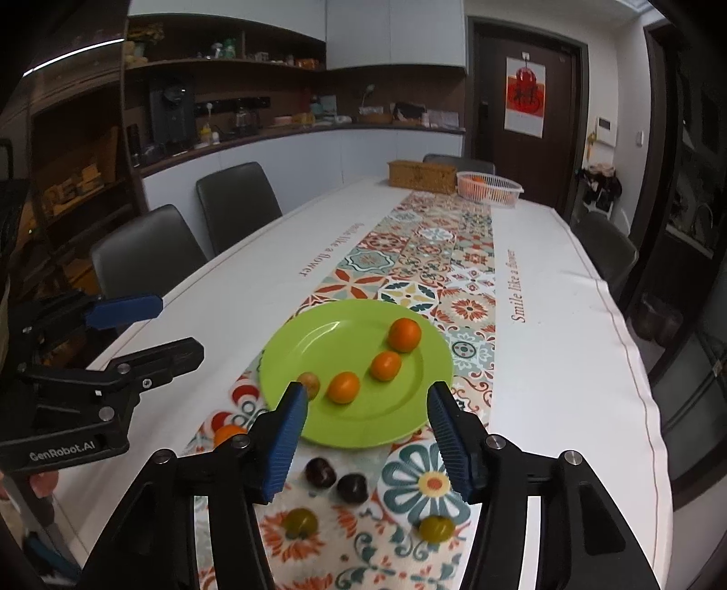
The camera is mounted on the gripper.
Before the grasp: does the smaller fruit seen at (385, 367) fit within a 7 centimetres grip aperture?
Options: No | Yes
Yes
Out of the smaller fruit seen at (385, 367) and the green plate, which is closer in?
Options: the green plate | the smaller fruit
the smaller fruit
